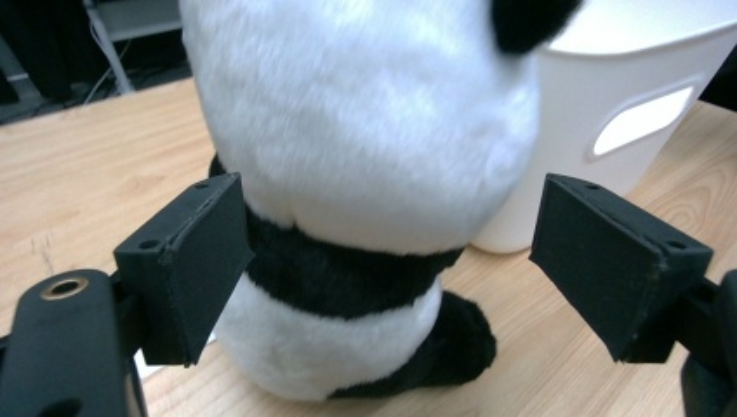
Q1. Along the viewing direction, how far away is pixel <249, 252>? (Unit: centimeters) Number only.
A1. 10.4

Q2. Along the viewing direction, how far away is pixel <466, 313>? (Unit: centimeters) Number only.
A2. 18.9

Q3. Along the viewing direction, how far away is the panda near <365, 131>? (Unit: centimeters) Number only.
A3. 9.1

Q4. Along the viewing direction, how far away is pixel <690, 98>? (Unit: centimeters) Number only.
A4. 23.6

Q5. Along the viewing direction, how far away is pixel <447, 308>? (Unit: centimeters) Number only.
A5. 18.9

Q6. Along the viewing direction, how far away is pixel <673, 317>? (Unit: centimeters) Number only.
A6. 6.9

